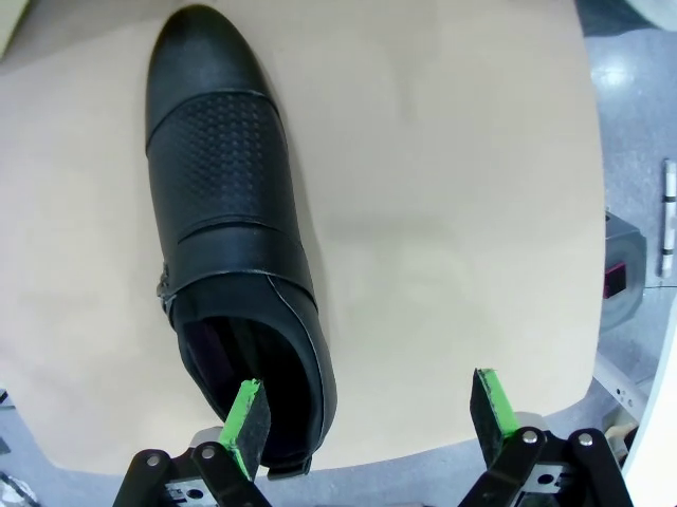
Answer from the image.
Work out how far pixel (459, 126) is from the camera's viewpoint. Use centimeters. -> Estimated at 23 cm.
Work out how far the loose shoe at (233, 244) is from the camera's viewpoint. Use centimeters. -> Estimated at 16 cm.
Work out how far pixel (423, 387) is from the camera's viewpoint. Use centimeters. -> Estimated at 29 cm.
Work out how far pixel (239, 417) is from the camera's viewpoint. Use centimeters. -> Estimated at 12 cm.
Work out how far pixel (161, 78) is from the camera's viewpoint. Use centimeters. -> Estimated at 18 cm.
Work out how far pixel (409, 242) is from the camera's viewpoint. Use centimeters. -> Estimated at 25 cm.
